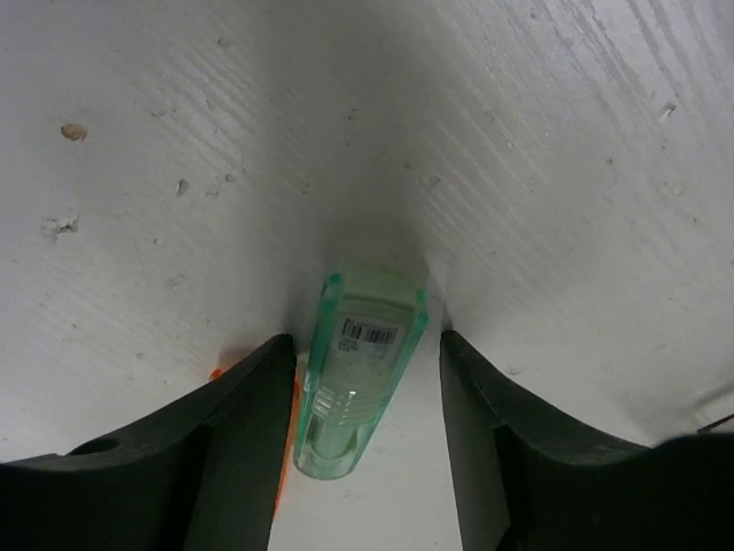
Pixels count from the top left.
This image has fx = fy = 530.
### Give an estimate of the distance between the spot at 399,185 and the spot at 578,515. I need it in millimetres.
Roughly 84 mm in a straight line.

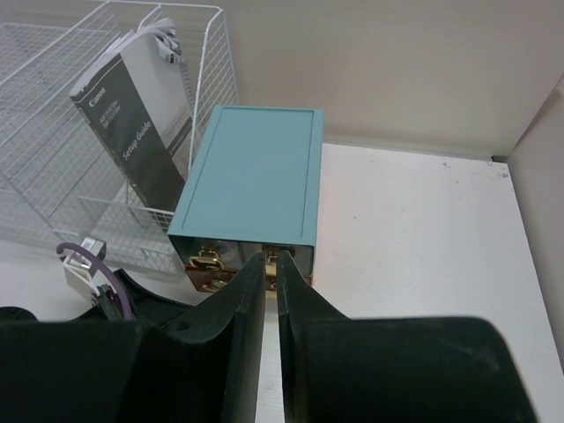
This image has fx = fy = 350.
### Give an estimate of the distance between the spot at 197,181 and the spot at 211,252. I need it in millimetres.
Roughly 91 mm in a straight line.

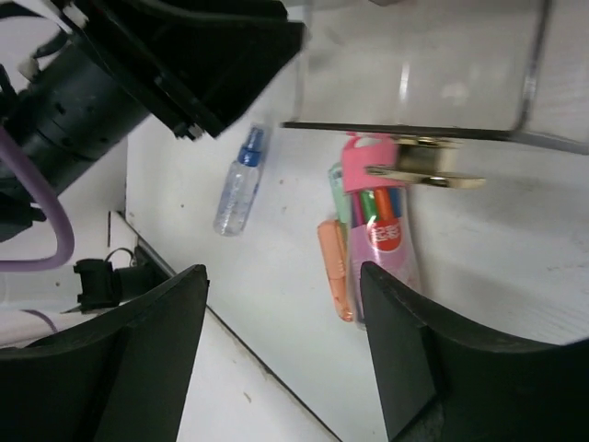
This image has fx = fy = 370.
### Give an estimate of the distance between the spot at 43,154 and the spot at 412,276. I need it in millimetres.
Roughly 239 mm in a straight line.

